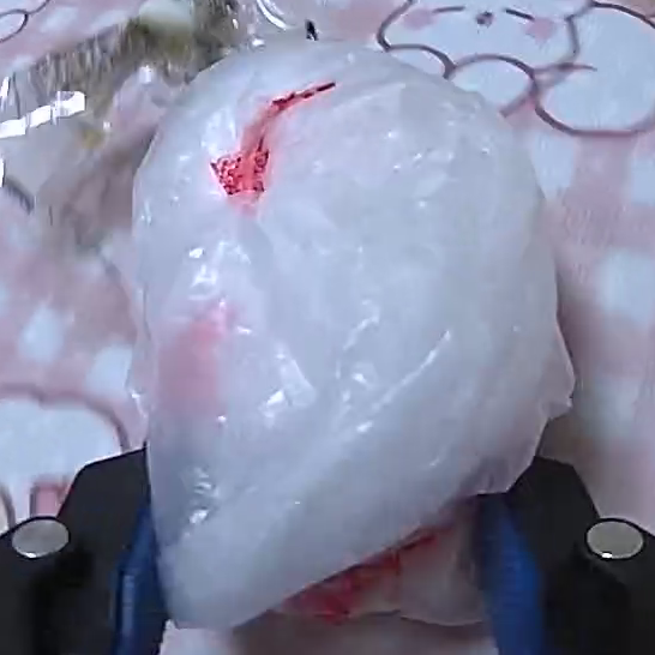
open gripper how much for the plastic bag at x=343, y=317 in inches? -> approximately 2.4 inches
